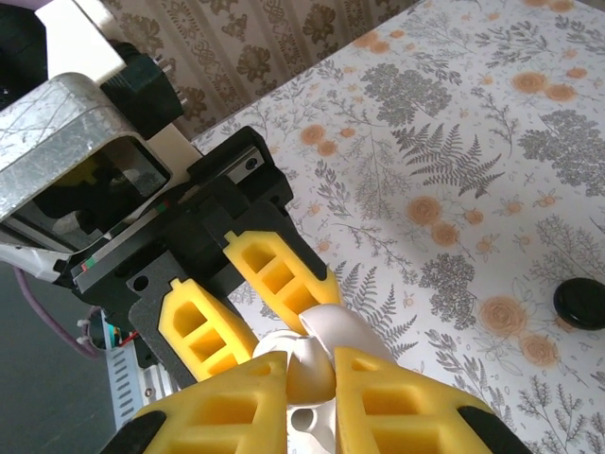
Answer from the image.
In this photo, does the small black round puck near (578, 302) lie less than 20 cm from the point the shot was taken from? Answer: No.
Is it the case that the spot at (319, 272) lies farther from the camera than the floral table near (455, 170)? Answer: No.
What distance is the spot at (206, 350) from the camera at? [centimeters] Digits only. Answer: 13.2
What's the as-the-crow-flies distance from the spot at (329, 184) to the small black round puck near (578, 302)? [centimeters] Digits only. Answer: 30.9
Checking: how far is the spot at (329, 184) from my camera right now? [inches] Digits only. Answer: 20.2
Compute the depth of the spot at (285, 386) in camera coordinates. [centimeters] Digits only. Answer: 7.6
